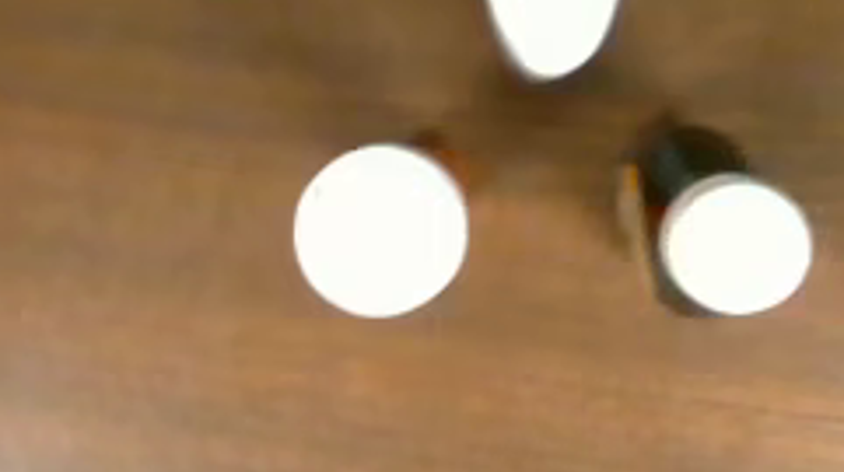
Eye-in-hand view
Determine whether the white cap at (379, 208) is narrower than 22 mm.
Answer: no
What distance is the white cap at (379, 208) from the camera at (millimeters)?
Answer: 234 mm
